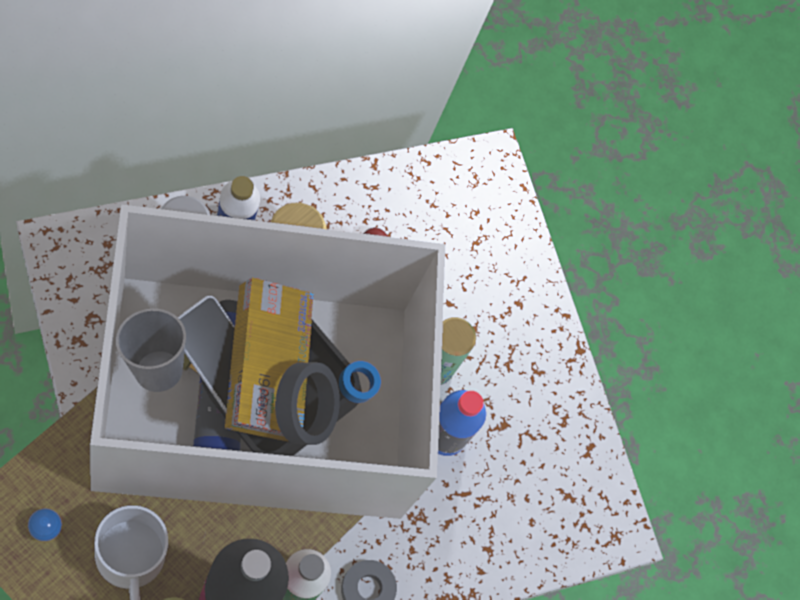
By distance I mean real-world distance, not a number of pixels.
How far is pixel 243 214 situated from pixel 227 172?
52.6 centimetres

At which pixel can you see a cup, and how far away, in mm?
(153, 348), 1799 mm

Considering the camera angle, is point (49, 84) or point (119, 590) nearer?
point (119, 590)

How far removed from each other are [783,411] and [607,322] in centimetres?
42.2

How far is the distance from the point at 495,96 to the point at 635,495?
147.2 cm

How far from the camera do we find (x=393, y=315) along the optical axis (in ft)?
6.628

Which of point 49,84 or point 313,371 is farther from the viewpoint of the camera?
point 49,84

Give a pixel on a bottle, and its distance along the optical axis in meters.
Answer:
(459, 420), 1.856 meters

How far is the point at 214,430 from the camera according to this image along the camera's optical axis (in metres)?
1.853

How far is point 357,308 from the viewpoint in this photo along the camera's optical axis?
201.4 cm

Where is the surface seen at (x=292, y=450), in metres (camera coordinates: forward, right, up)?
(1.817, -0.133, -0.186)

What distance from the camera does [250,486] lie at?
1.800 metres

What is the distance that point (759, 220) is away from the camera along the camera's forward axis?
3294 mm

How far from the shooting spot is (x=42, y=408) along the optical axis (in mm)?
2832

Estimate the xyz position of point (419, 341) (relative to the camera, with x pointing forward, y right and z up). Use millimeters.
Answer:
(1885, 25, -53)

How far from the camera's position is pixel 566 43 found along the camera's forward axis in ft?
11.037

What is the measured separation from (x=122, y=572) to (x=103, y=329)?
0.323m

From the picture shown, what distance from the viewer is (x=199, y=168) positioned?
2.410m

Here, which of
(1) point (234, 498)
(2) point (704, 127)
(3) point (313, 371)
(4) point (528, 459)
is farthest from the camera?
(2) point (704, 127)
